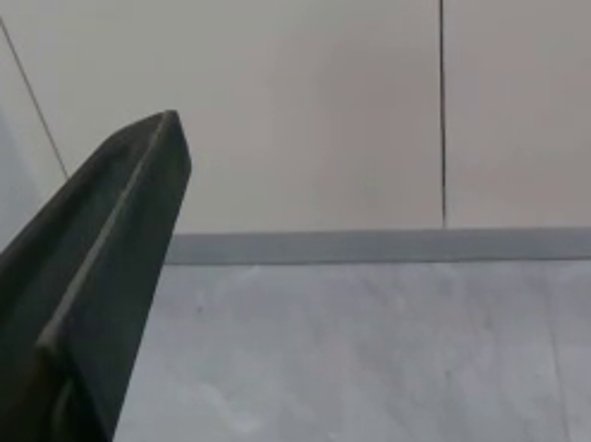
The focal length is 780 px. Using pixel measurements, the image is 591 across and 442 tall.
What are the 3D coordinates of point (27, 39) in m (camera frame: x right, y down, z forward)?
(-0.250, -0.174, 0.778)

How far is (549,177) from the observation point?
0.837m

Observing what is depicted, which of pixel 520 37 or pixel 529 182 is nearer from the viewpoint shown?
pixel 520 37

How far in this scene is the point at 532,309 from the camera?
947 mm

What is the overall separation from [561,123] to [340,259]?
0.363 m

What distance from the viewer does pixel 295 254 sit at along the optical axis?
1037mm

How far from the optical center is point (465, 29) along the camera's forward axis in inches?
28.17

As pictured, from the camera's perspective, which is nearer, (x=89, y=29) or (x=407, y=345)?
(x=89, y=29)

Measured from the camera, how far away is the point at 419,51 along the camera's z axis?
2.424 feet

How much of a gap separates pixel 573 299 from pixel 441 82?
36.2 cm

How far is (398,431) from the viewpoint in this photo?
2.851ft

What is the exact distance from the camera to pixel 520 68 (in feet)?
2.421

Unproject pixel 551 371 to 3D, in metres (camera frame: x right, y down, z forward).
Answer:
(0.298, 0.176, 0.887)

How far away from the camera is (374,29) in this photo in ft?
2.388

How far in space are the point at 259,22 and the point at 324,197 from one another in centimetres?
23.0

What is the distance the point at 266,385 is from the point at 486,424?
10.08 inches

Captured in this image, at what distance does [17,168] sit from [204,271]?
0.913 ft

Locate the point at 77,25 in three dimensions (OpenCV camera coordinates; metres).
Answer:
(-0.200, -0.185, 0.761)

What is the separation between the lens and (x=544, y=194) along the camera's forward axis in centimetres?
85.5
